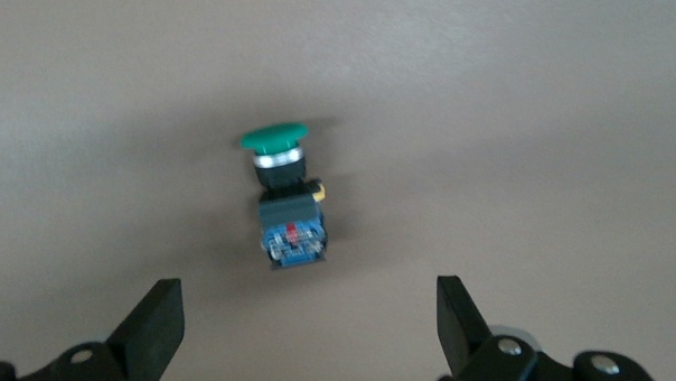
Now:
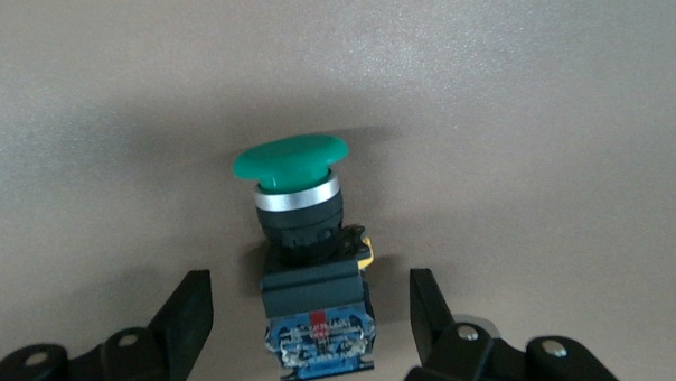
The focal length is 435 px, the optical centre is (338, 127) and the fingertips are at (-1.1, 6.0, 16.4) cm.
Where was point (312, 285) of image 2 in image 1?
[287, 209]
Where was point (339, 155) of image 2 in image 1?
[303, 135]
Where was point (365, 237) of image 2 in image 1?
[319, 183]
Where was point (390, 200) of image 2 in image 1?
[338, 163]
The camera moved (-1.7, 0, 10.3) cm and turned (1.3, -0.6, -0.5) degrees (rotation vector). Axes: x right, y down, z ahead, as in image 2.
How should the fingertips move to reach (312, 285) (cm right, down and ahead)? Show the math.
Match in image 1: (287, 209)
Lens distortion: small
Without the rotation = (287, 209) rotated by (-1.3, 0.6, 0.5) degrees = (291, 219)
Parallax in y = 219 - 285 = -66 px
Pixels from centre = 219 - 127 = 92 px
Depth = (focal length · move down - pixels from centre · move ahead) / parallax = (435 · 0 - 92 · 10.3) / (-66) = (0 - 947.6) / (-66) = -947.6 / (-66) = 14.4 cm
Right of the camera = (x - centre x) · depth / focal length = (312 - 338) · 14.4 / 435 = -0.9 cm
Down from the camera = (y - centre y) · depth / focal length = (285 - 127) · 14.4 / 435 = 5.2 cm
From the fingertips = (right, down, depth) - fingertips = (-0.9, 5.2, 14.4) - (-1.1, 6.0, 16.4) = (0.2, -0.8, -2.0) cm
Between the fingers? yes
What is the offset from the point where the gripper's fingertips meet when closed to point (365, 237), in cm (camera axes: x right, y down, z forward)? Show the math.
Match in image 1: (319, 183)
Lens distortion: small
Without the rotation = (319, 183) rotated by (-1.3, 0.6, 0.5) degrees = (323, 193)
Parallax in y = 193 - 237 = -44 px
Pixels from centre = 193 - 127 = 66 px
Depth = (focal length · move down - pixels from centre · move ahead) / parallax = (435 · 0 - 66 · 10.3) / (-44) = (0 - 679.8) / (-44) = -679.8 / (-44) = 15.4 cm
Right of the camera = (x - centre x) · depth / focal length = (365 - 338) · 15.4 / 435 = 1.0 cm
Down from the camera = (y - centre y) · depth / focal length = (237 - 127) · 15.4 / 435 = 3.9 cm
From the fingertips = (right, down, depth) - fingertips = (1.0, 3.9, 15.4) - (-1.1, 6.0, 16.4) = (2.1, -2.1, -1.0) cm
Between the fingers? no
